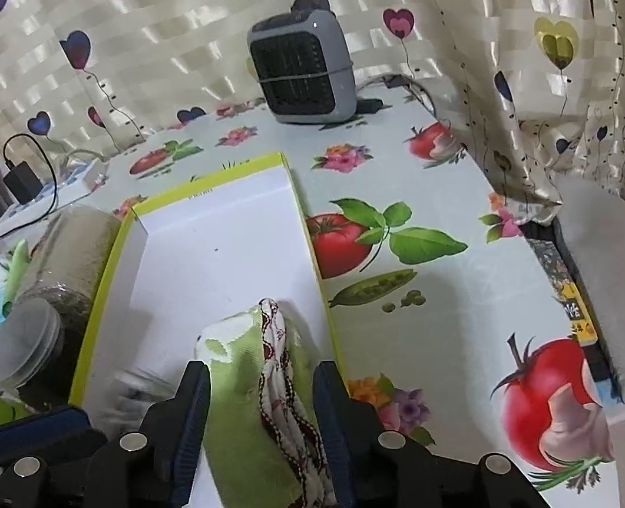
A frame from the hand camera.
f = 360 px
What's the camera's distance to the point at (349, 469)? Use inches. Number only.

2.8

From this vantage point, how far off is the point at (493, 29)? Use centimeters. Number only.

33.1

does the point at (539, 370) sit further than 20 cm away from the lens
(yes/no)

No

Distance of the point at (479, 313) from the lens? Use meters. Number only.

0.186

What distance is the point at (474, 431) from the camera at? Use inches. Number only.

5.6

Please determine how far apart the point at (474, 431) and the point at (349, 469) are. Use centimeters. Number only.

10.4

